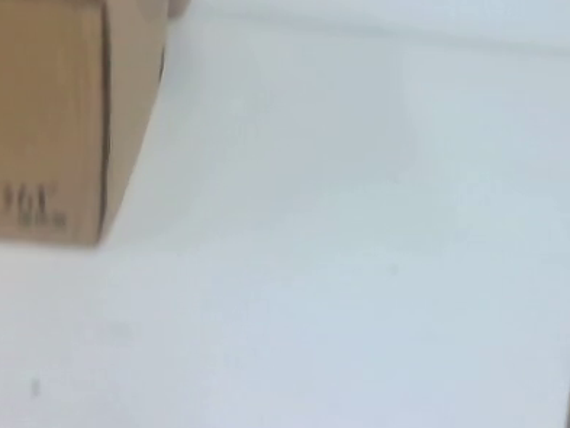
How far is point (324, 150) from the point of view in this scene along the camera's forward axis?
53.5 centimetres

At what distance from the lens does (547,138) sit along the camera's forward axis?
578 mm

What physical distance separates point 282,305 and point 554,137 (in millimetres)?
276

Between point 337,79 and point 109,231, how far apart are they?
0.263 m

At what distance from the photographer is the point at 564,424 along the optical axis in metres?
0.341

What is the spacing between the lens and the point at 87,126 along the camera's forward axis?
380mm

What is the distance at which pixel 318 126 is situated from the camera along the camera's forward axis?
56.4 cm

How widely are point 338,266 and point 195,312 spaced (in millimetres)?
79

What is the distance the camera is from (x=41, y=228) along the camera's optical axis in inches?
15.98

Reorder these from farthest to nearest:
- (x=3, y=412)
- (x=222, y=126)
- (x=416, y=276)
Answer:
(x=222, y=126) → (x=416, y=276) → (x=3, y=412)

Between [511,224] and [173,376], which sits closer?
[173,376]

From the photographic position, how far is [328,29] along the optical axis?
28.94 inches

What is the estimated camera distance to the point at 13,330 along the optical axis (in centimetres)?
36.3

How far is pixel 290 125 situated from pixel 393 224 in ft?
0.420

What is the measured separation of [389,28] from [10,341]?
473 mm

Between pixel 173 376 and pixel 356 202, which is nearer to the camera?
pixel 173 376

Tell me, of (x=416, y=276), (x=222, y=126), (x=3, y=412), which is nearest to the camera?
(x=3, y=412)

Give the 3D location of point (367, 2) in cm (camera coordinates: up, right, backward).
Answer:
(17.4, 6.8, -72.4)

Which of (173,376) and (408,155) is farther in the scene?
(408,155)

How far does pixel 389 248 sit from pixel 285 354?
0.339 ft

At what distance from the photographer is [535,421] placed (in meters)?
0.341

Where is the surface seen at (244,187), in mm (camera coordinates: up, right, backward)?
(14, -22, -485)

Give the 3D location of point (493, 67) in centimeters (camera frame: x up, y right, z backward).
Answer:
(11.5, 16.4, -68.8)
